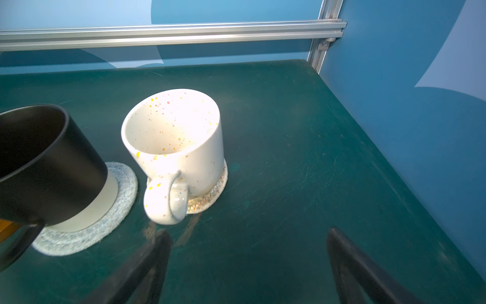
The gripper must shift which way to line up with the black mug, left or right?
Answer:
Left.
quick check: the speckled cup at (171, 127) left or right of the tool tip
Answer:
Left.
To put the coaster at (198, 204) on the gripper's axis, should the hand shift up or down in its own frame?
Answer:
Down.
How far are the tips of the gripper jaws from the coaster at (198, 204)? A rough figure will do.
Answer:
Around 0.13 m.
